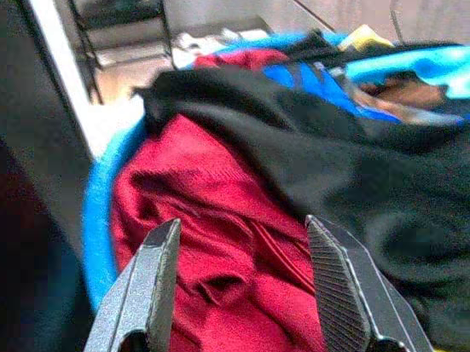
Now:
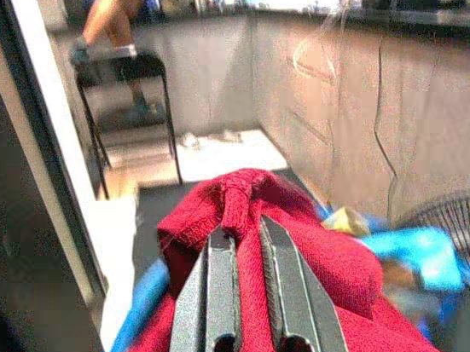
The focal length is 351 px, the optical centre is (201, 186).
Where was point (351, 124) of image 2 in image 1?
[365, 6]
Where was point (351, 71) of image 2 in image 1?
out of view
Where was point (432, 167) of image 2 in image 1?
hidden
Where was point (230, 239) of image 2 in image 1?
on the gripper
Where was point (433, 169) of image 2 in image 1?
hidden
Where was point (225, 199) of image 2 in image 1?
moved
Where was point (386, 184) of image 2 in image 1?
hidden
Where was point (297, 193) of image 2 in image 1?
moved
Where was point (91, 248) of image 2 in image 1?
[87, 146]
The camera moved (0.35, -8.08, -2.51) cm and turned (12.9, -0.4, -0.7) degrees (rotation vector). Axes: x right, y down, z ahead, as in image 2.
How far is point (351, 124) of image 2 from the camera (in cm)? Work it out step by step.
Same point in image 1: (365, 6)
Lens distortion: small
With the camera's turn undone = (365, 6) rotated by (-12.9, 0.4, 0.7) degrees = (356, 98)
Parallax in y = 98 - 124 = -26 px
Pixels from centre = 98 - 186 = -88 px
Depth = (focal length * move down - pixels from centre * move ahead) / parallax = (351 * (-8.08) - (-88) * (-2.51)) / (-26) = (-2836.08 - 220.88) / (-26) = -3056.96 / (-26) = 117.6 cm
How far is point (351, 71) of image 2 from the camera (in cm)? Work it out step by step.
Same point in image 1: out of view, so can't triangulate
Depth: about 112.7 cm
